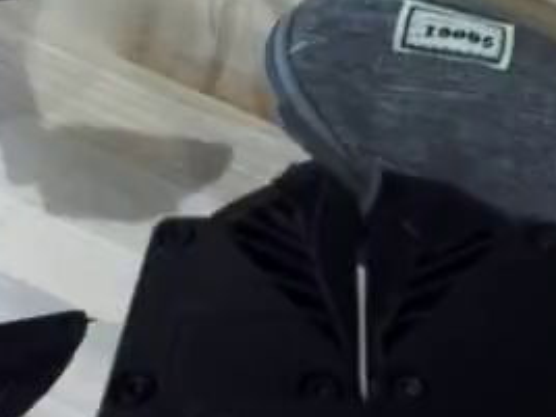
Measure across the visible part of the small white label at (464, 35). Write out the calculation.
True span ≈ 3.7 cm
Opposite edges: (398, 23), (514, 45)
Apparent span = √((514 - 398)² + (45 - 23)²) = 118 px
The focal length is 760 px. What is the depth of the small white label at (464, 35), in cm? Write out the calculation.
Depth = focal length · true span / apparent span = 760 · 3.7 / 118 = 23.8 cm
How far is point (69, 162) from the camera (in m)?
0.341
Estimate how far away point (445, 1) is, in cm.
25.7
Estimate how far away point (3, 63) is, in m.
0.326
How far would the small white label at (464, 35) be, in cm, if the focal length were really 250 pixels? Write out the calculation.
Depth = focal length · true span / apparent span = 250 · 3.7 / 118 = 7.8 cm
